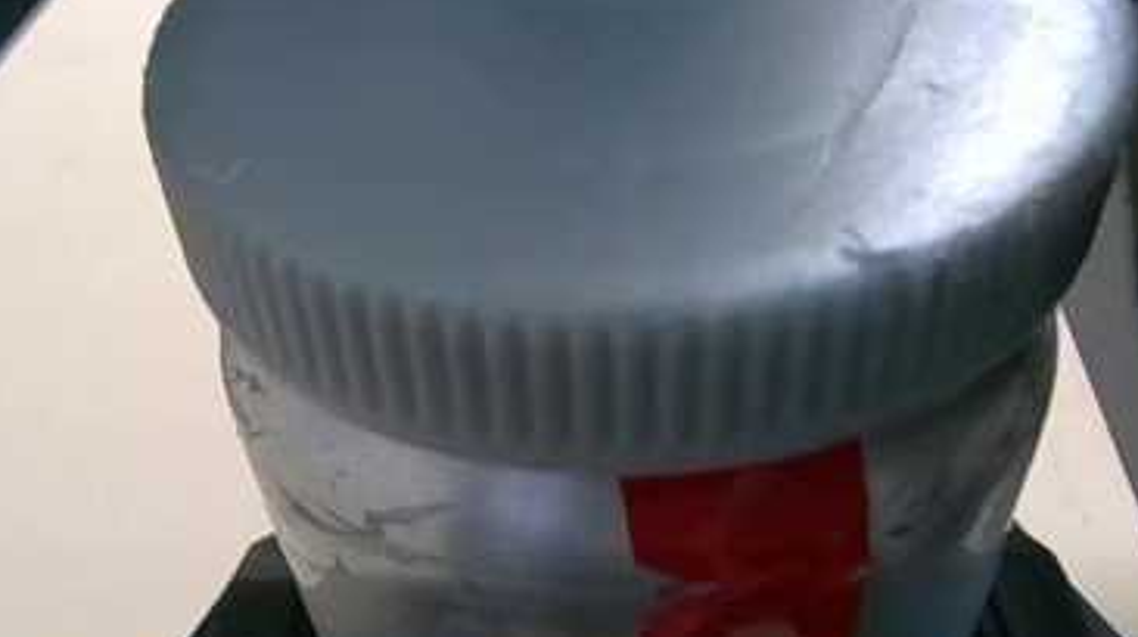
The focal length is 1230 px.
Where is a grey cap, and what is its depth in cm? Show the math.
Pixel: (691, 153)
Endpoints: (150, 136), (1120, 136)
Apparent span = 1120 - 150 = 970 px
Actual span ≈ 4.9 cm
Distance = focal length · actual span / apparent span = 1230 · 4.9 / 970 = 6.2 cm
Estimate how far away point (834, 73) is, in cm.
6.2
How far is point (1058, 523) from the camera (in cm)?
32.6
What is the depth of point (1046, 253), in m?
0.057
